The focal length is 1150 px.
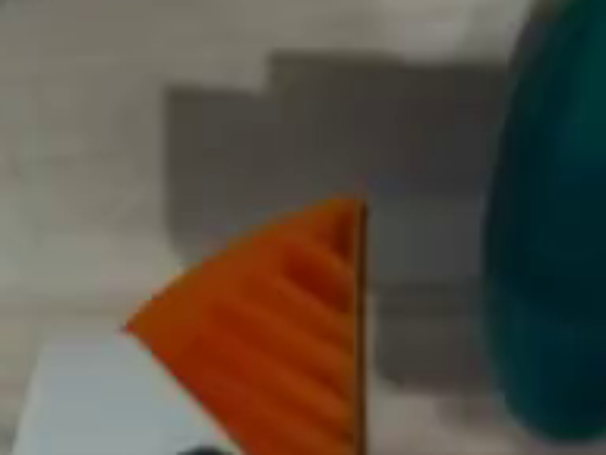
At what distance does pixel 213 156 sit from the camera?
0.195 metres

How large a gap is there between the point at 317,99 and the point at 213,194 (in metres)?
0.025

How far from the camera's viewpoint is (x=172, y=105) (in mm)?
192

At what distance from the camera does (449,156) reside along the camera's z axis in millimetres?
189

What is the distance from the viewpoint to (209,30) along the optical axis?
18.6cm

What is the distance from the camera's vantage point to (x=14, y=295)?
213mm

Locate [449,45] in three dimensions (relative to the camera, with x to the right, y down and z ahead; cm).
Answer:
(2.3, -2.9, 18.1)

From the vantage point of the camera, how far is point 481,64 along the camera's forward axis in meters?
0.182

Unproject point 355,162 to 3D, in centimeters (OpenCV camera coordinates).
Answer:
(0.9, -1.1, 19.2)

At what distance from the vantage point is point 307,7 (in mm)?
182

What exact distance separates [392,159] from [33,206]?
6.4 cm

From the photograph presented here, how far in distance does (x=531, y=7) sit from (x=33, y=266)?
99 mm

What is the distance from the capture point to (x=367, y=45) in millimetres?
183

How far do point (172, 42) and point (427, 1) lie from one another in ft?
0.137

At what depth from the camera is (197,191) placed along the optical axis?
0.198 metres

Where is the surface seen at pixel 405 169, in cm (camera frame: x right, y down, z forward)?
(1.7, -1.0, 19.2)
